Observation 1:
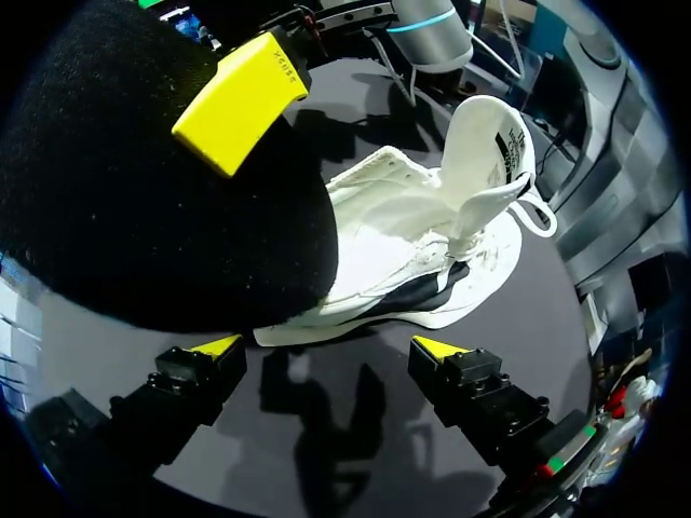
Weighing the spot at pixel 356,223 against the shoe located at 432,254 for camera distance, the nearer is the shoe located at 432,254.
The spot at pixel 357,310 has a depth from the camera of 0.124 m.
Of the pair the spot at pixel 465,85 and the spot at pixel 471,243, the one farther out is the spot at pixel 465,85.
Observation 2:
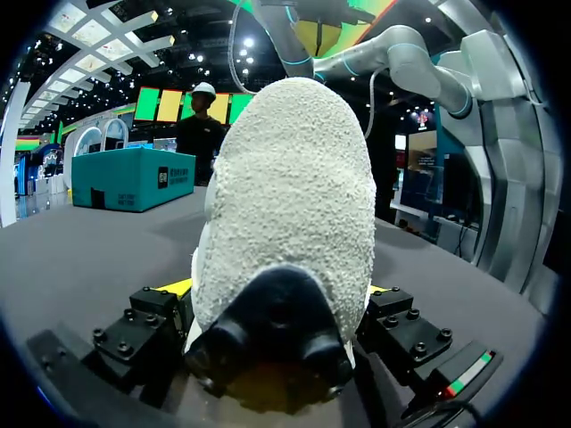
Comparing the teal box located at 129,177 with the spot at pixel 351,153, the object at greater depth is the teal box located at 129,177.
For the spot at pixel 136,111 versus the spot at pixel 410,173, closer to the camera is the spot at pixel 410,173.
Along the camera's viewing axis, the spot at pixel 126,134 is 4.121 m out.
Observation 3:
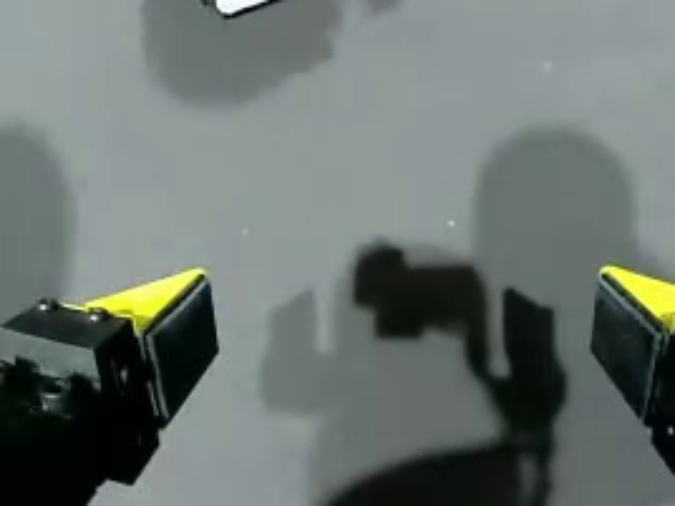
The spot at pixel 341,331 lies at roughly 0.248 m from the camera.
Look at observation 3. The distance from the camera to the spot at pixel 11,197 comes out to 0.298 m.
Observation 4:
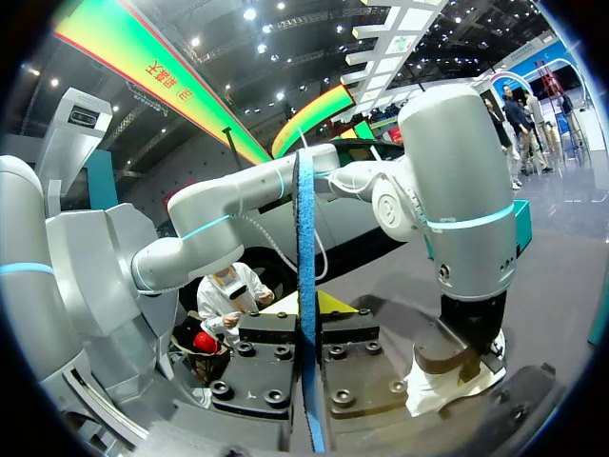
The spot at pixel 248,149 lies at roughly 6.179 m from the camera.
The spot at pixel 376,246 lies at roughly 2.760 m from the camera.
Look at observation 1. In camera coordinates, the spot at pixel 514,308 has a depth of 0.200 m.
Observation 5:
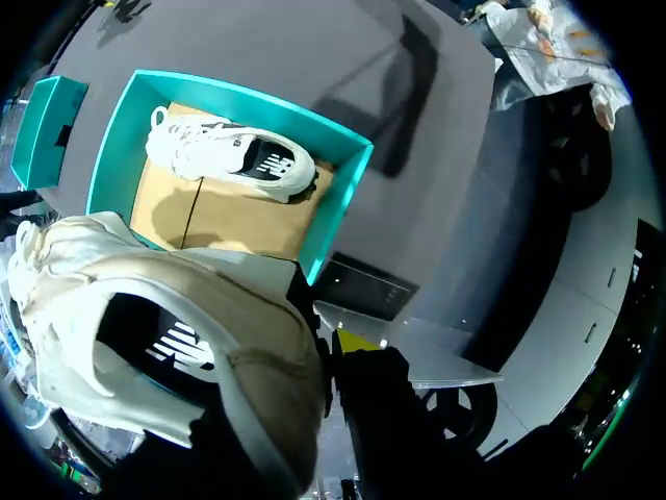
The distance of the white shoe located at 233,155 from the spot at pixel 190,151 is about 0.072 m.
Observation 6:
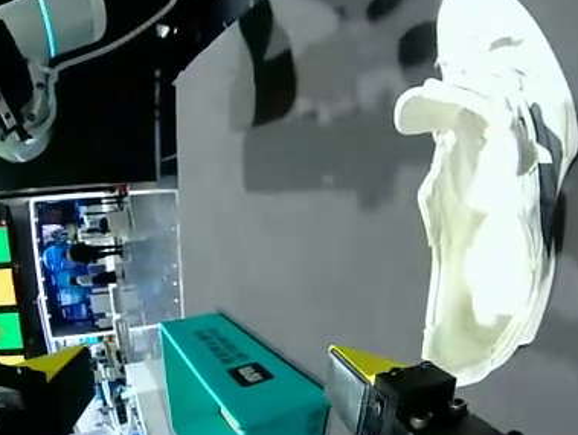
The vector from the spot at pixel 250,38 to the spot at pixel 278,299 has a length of 0.451 m.
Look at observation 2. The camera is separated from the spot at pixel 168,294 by 0.068 m.
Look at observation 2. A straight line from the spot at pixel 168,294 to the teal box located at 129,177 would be 0.375 m long.
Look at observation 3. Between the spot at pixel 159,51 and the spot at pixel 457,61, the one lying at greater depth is the spot at pixel 159,51.
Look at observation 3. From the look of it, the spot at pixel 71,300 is 0.284 m from the camera.
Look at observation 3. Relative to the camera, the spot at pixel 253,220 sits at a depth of 0.259 m.
